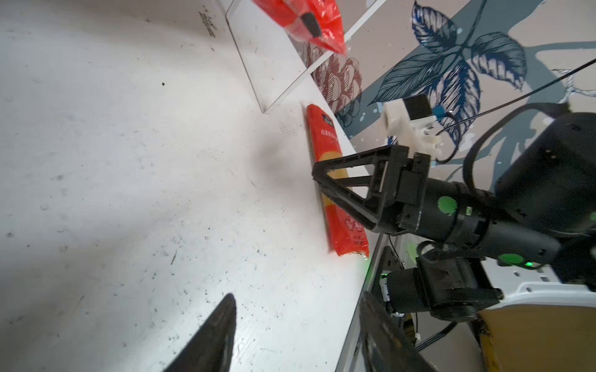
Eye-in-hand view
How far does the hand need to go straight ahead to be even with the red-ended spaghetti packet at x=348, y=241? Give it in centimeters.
about 18.6 cm
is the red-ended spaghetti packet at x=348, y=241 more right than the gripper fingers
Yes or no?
yes
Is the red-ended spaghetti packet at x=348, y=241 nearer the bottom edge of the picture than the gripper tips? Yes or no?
no
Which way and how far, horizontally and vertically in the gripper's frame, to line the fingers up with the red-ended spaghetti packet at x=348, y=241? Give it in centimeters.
right by 8.3 cm, down by 13.2 cm
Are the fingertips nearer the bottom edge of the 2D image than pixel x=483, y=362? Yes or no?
no
